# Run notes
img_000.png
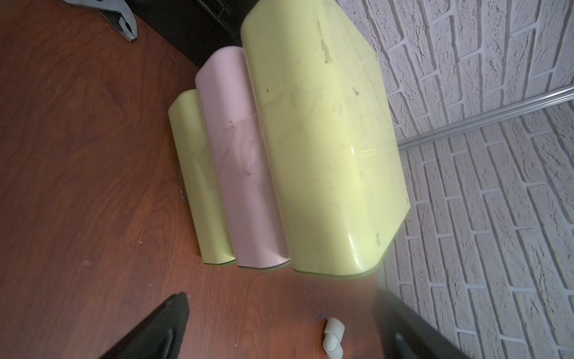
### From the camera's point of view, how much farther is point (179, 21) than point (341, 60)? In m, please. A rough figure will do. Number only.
0.11

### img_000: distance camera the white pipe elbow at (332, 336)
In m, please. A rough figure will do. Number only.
0.41

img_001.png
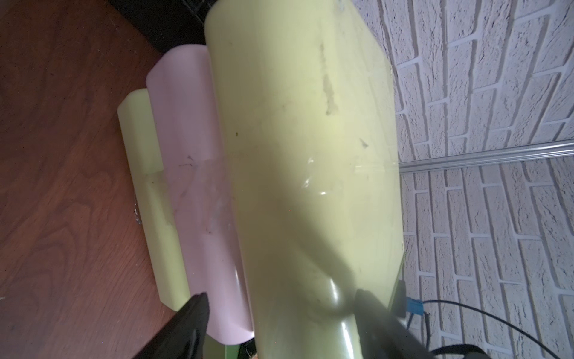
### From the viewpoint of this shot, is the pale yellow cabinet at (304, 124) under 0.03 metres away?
Nope.

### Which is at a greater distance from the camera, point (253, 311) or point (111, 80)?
point (111, 80)

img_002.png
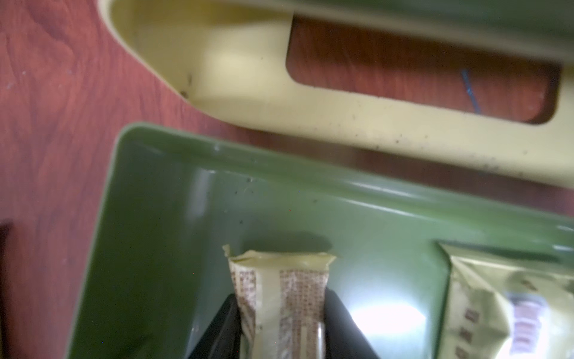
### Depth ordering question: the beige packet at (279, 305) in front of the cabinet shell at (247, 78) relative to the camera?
Yep.

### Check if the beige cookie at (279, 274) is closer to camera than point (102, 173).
Yep.

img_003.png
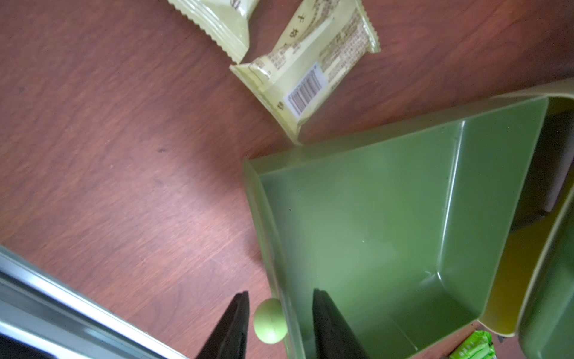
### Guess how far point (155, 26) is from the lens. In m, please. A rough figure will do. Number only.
0.10

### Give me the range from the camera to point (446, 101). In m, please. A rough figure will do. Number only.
0.17

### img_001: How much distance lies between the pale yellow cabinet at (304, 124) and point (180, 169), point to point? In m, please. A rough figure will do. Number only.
0.09

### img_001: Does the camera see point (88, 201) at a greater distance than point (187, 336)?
Yep.

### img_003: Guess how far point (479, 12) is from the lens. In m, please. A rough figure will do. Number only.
0.15

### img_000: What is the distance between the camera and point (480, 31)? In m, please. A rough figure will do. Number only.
0.47

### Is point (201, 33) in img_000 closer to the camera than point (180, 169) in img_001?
Nope.

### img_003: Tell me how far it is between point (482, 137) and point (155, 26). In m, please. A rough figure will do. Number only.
0.23

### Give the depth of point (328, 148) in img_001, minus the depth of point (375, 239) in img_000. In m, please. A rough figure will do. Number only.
-0.07

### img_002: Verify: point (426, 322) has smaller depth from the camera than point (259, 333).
Nope.

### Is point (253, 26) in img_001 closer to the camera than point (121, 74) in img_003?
Yep.

